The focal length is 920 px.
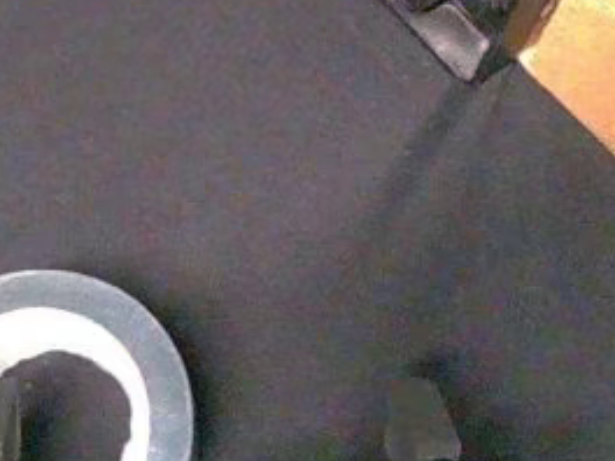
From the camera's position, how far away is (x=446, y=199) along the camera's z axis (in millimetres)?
215

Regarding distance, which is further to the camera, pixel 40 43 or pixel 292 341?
pixel 40 43

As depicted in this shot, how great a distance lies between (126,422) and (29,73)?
0.090 meters

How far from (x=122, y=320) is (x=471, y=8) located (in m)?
0.103

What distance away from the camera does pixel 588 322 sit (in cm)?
20.6

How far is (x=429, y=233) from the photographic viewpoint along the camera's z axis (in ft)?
0.693

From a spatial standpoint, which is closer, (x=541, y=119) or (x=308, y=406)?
(x=308, y=406)

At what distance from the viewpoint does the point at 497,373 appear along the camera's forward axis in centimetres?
20.1

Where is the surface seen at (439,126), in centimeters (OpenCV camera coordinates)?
(3.0, -2.5, 22.1)

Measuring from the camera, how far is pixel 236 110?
22.0 centimetres

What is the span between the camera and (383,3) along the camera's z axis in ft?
0.764

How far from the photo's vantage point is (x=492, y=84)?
0.742 feet

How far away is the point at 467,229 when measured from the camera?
212 millimetres

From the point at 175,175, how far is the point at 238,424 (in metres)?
0.058

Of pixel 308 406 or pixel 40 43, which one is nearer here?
pixel 308 406

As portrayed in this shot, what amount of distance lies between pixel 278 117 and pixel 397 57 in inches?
1.33

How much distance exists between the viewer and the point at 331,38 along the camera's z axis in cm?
22.8

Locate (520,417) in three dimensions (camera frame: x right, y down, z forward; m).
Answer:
(0.042, 0.037, 0.198)

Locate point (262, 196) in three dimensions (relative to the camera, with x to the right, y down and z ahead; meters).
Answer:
(-0.011, -0.008, 0.212)

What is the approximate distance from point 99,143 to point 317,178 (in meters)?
0.053

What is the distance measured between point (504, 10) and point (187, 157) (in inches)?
3.05
